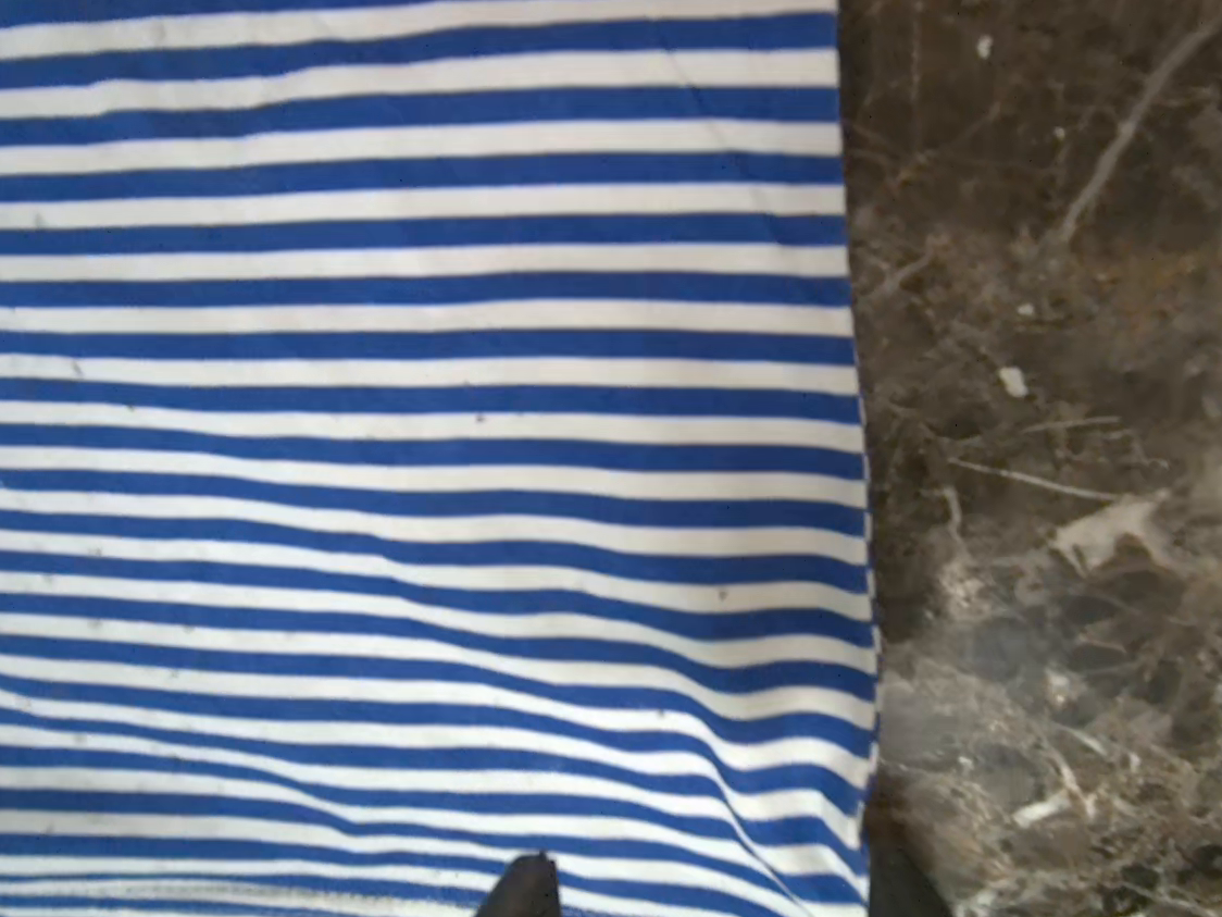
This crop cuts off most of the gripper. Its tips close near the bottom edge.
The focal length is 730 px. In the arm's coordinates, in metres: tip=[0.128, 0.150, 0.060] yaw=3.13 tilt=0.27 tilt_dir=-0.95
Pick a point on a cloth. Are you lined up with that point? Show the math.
Cloth: pixel (267, 458)
Spot straight below the gripper: (757, 681)
Offset right in the image ≈ -0.101 m
Offset up in the image ≈ 0.038 m
Image right, in the arm's axes = (cos(yaw), sin(yaw)) = (cos(3.13), sin(3.13)) = (-1.000, 0.012)
Image up, in the arm's axes = (-sin(yaw), cos(yaw)) = (-0.012, -1.000)
Move = offset right * image right + offset up * image up = -0.101 * (-1.000, 0.012) + 0.038 * (-0.012, -1.000) = (0.101, -0.039) m
New position = tip + move = (0.128, 0.150) + (0.101, -0.039) = (0.229, 0.111) m
Distance to move = sqrt(0.101^2 + (-0.039)^2) = 0.108 m
Lined up (within 0.02 m)? 0.108 >= 0.02, so no
